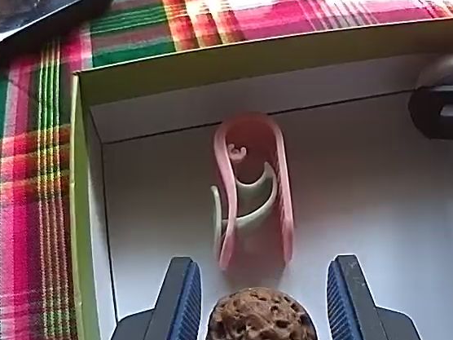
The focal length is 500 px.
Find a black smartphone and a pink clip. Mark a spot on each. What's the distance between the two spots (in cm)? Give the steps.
Black smartphone: at (28, 2), depth ≈ 21.4 cm
Pink clip: at (250, 165), depth ≈ 15.1 cm
Gap across the image ≈ 13.0 cm
Depth gap = 21.4 − 15.1 = 6.3 cm
Total distance = √(gap across the image² + depth gap²) = √(13.0² + 6.3²) = 14.4 cm
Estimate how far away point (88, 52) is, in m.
0.205
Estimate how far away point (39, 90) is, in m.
0.191
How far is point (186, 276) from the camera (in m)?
0.110
